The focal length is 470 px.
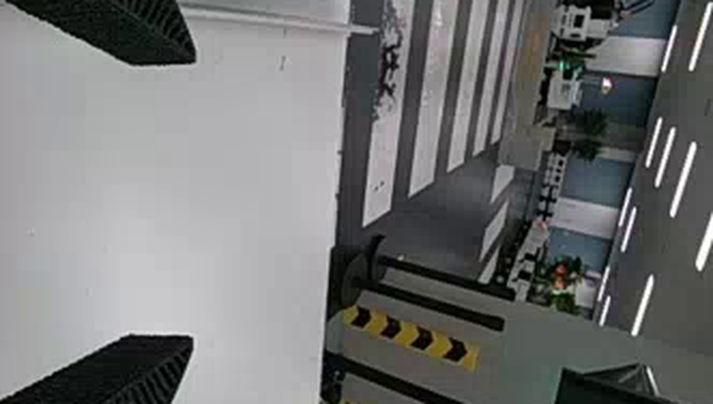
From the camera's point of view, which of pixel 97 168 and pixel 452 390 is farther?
pixel 452 390

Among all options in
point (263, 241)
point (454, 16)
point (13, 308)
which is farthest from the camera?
point (454, 16)

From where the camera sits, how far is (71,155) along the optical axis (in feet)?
1.073

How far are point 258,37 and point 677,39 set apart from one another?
13741mm

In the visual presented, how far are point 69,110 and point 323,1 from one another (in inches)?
13.00

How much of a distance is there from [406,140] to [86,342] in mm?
2804

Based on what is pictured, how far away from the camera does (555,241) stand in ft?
50.577

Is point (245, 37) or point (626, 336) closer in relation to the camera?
point (245, 37)

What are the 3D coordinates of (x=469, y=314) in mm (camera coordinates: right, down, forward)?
(586, 584, 2399)

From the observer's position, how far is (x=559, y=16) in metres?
8.016

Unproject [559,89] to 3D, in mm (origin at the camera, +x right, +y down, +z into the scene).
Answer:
(3698, -2058, 8337)

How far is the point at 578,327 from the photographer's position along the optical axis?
9.225ft

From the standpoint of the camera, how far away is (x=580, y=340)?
269.1 cm

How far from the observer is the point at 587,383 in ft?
5.139

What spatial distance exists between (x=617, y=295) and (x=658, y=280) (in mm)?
3576

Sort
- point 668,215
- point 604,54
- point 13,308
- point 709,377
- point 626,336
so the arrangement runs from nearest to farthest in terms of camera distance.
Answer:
point 13,308
point 709,377
point 626,336
point 668,215
point 604,54

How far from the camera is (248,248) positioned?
1.725 feet

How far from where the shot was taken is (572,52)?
897.9 centimetres

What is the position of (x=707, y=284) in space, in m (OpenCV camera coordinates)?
(3.985, 0.939, 5.127)

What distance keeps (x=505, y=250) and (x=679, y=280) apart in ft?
13.503

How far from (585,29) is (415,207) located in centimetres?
660.1

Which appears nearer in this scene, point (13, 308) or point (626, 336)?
point (13, 308)

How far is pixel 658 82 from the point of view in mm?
12985
